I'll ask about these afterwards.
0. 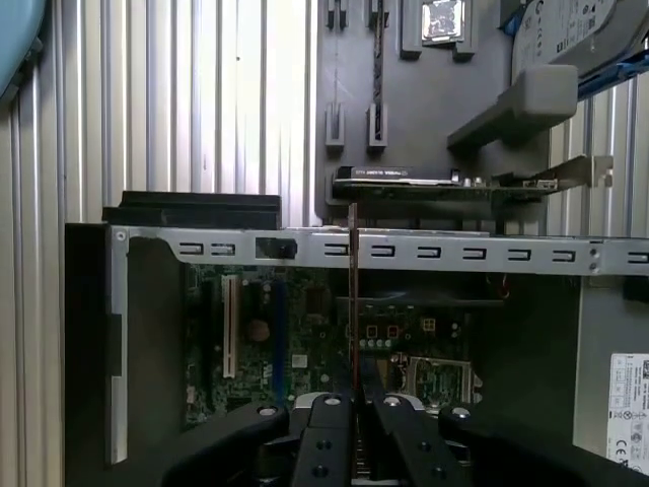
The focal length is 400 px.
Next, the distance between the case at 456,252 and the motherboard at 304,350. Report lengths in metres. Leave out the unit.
0.202
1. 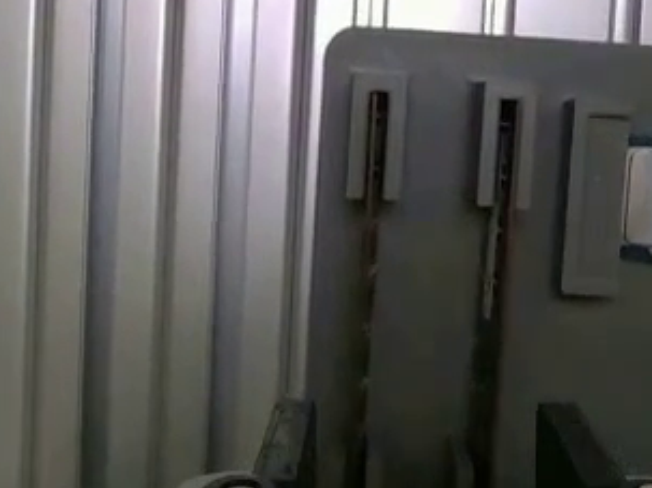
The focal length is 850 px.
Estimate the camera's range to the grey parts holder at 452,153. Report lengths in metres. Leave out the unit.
0.250
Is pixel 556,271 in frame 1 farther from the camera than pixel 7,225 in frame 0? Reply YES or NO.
NO
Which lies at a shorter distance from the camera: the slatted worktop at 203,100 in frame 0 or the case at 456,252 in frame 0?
case
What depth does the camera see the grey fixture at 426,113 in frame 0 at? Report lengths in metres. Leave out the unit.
0.349
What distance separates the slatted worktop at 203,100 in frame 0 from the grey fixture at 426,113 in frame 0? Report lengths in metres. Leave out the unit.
0.196
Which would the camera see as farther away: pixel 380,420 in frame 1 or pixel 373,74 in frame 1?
pixel 380,420 in frame 1
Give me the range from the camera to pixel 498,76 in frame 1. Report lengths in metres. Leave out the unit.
0.248
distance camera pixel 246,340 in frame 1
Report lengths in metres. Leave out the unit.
0.270
